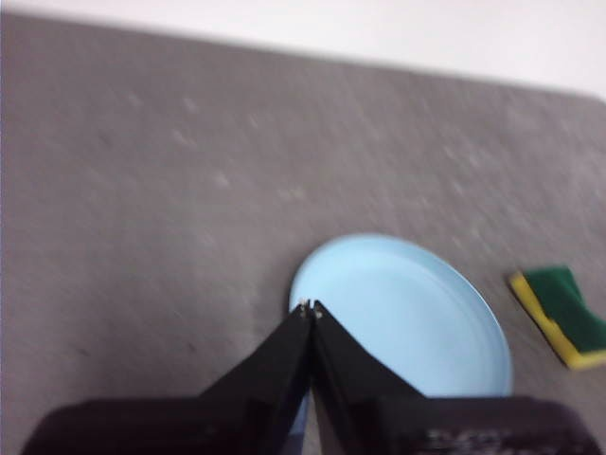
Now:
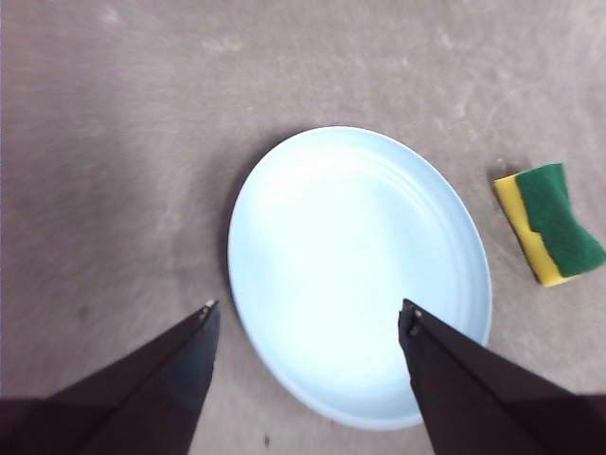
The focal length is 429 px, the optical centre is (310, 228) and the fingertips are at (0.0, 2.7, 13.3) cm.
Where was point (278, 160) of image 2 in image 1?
[323, 256]
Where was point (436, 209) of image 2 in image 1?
[459, 301]
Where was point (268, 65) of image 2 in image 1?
[321, 205]
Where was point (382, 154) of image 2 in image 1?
[407, 256]
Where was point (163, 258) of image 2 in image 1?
[246, 320]
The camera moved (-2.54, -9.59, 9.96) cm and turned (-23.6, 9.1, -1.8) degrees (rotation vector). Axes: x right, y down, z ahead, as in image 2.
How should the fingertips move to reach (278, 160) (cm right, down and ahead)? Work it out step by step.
In image 1: (323, 256)
Lens distortion: small
Corrected for the turn = (323, 256) rotated by (23.6, -9.1, 1.8) degrees = (254, 71)
Parallax in y = 71 − 160 = -89 px
Pixels from centre = 71 − 228 = -157 px
Depth = (focal length × move down − pixels from centre × move ahead) / parallax = (429 × (-9.59) − (-157) × 9.96) / (-89) = (-4114.11 − (-1563.72)) / (-89) = -2550.39 / (-89) = 28.7 cm
Right of the camera = (x − centre x) × depth / focal length = (278 − 310) × 28.7 / 429 = -2.1 cm
Down from the camera = (y − centre y) × depth / focal length = (160 − 228) × 28.7 / 429 = -4.5 cm
Offset = (right, down, depth) − fingertips = (-2.1, -4.5, 28.7) − (0.0, 2.7, 13.3) = (-2.1, -7.2, 15.4) cm
Between the fingers? no
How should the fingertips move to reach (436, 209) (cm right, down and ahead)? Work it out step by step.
In image 1: (459, 301)
Lens distortion: small
Corrected for the turn = (459, 301) rotated by (23.6, -9.1, 1.8) degrees = (387, 125)
Parallax in y = 125 − 209 = -84 px
Pixels from centre = 125 − 228 = -103 px
Depth = (focal length × move down − pixels from centre × move ahead) / parallax = (429 × (-9.59) − (-103) × 9.96) / (-84) = (-4114.11 − (-1025.88)) / (-84) = -3088.23 / (-84) = 36.8 cm
Right of the camera = (x − centre x) × depth / focal length = (436 − 310) × 36.8 / 429 = 10.8 cm
Down from the camera = (y − centre y) × depth / focal length = (209 − 228) × 36.8 / 429 = -1.6 cm
Offset = (right, down, depth) − fingertips = (10.8, -1.6, 36.8) − (0.0, 2.7, 13.3) = (10.8, -4.3, 23.5) cm
Between the fingers? no
